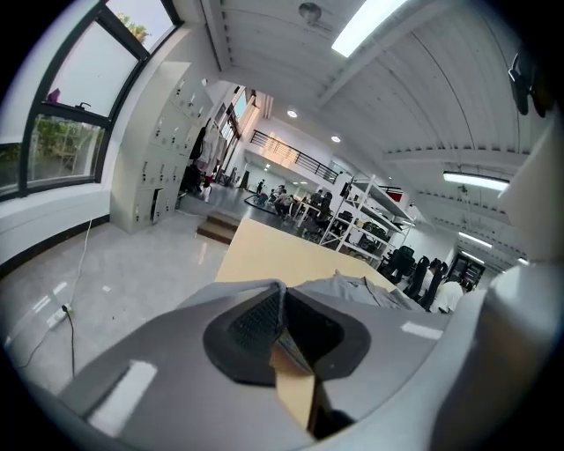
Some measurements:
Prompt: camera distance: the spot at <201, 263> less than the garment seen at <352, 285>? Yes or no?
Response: no

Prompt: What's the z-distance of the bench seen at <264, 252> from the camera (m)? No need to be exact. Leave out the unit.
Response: 0.44

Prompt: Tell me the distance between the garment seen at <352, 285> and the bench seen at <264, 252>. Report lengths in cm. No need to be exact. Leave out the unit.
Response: 35

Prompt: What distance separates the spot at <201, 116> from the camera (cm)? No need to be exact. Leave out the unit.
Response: 137

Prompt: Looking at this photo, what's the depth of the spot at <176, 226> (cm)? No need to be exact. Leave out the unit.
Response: 164

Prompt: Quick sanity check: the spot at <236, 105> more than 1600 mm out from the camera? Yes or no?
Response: yes

